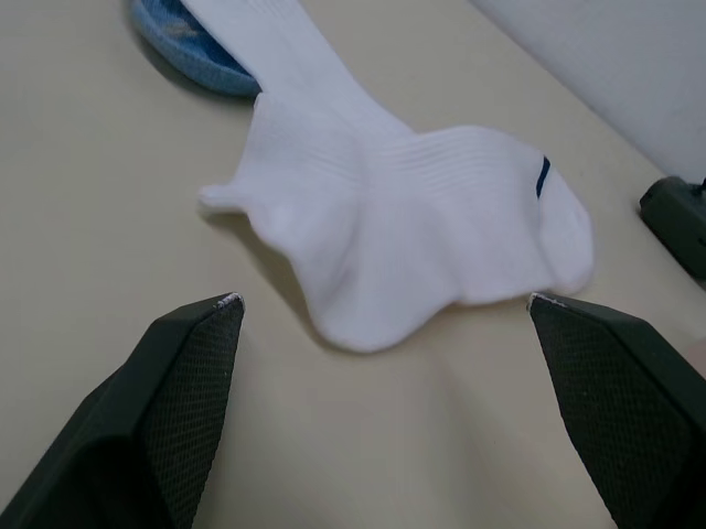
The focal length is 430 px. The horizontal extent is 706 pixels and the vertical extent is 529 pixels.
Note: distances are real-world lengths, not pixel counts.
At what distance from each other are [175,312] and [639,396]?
0.256 feet

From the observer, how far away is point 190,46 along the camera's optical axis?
0.163m

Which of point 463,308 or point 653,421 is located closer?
point 653,421

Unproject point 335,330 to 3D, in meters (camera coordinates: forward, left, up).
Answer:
(0.126, 0.004, -0.020)

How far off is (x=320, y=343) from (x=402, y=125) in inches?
5.21

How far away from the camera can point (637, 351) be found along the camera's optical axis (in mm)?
66

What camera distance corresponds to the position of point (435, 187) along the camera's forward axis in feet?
0.594

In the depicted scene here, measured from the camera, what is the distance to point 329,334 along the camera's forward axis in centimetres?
12.5

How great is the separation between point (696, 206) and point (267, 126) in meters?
0.316

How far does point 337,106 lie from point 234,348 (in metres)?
0.140

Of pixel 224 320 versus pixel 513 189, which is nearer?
pixel 224 320

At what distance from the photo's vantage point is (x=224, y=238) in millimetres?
137

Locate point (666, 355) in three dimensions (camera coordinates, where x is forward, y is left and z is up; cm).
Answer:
(6.5, -4.8, -1.4)

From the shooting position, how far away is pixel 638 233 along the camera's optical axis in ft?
1.044

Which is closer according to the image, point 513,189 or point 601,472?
point 601,472

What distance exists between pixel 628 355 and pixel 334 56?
8.12 inches

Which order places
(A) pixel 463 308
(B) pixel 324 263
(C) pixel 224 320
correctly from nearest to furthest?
(C) pixel 224 320
(B) pixel 324 263
(A) pixel 463 308

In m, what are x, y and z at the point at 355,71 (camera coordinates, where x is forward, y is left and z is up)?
(0.243, -0.003, 0.109)

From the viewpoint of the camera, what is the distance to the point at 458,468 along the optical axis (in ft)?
0.391

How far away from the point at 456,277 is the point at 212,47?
0.136m

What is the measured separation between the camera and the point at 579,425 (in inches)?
3.16

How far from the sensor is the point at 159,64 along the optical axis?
0.581ft

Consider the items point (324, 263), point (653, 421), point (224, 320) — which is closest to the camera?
point (653, 421)
